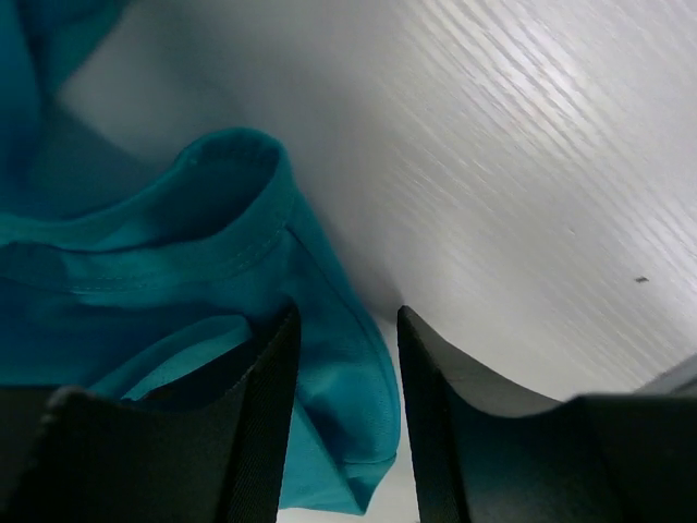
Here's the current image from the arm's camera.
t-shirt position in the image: (163, 272)
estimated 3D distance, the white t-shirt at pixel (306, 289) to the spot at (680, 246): no white t-shirt in this image
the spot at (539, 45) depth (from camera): 10.7 cm
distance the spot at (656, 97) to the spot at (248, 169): 11.3 cm
